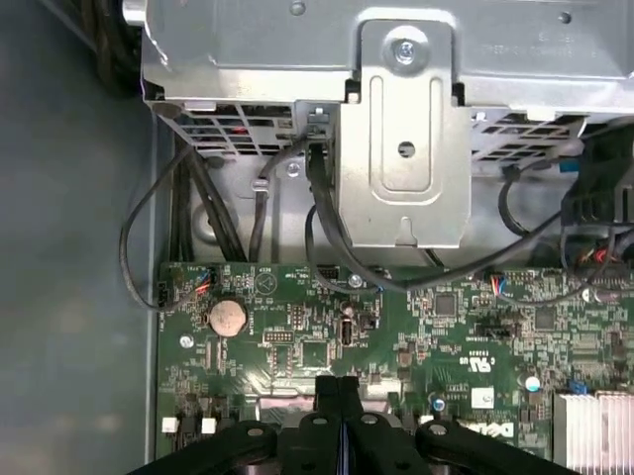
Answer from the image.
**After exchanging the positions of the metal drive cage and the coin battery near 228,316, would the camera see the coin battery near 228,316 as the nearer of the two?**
Yes

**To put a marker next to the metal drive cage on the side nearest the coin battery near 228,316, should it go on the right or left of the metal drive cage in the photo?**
Left

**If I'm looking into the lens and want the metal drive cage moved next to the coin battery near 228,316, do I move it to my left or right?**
Right

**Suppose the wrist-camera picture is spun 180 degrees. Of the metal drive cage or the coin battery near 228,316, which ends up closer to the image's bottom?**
The metal drive cage

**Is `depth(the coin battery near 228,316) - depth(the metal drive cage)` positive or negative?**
Positive

